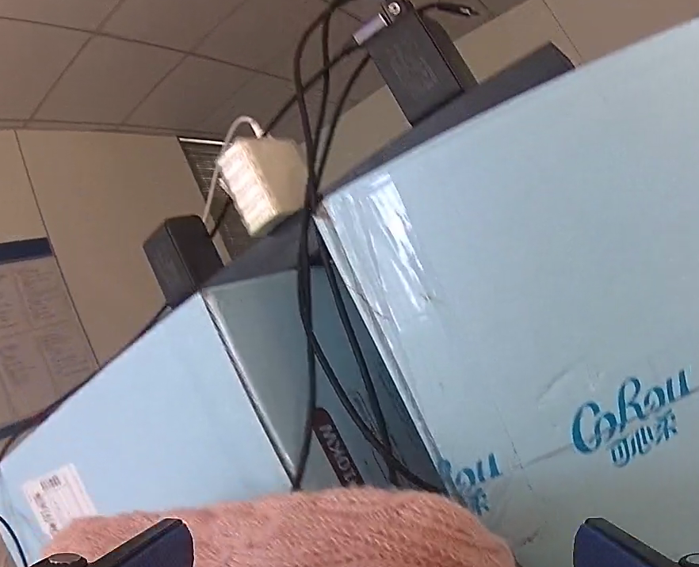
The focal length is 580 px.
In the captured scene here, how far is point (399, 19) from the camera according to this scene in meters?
0.32

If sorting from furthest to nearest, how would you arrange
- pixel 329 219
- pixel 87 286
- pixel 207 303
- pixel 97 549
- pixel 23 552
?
pixel 87 286 → pixel 23 552 → pixel 207 303 → pixel 329 219 → pixel 97 549

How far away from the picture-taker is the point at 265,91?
141.38 inches

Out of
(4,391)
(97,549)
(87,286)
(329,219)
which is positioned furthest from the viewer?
(87,286)

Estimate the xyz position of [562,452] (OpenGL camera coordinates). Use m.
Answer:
(0.088, -0.068, -0.227)

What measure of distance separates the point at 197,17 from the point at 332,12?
2.56m

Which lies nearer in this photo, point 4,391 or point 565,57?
point 565,57

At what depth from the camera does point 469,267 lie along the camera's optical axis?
0.24 meters

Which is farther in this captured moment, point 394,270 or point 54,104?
point 54,104

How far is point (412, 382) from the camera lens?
24.8 centimetres

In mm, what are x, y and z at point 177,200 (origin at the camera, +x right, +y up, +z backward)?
(-958, 484, -3225)

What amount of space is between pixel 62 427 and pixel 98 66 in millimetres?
2551

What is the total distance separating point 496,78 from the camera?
0.926ft

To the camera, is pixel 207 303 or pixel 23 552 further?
pixel 23 552

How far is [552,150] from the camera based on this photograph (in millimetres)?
227

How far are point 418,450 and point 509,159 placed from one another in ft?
0.50

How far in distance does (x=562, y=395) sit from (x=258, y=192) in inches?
8.68

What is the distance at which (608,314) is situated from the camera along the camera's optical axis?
0.22m

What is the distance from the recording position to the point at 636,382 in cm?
21.7

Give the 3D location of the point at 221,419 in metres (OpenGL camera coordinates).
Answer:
(-0.069, -0.071, -0.308)

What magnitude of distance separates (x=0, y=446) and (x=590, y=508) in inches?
82.18

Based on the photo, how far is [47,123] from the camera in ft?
8.71

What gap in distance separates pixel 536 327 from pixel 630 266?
0.151ft
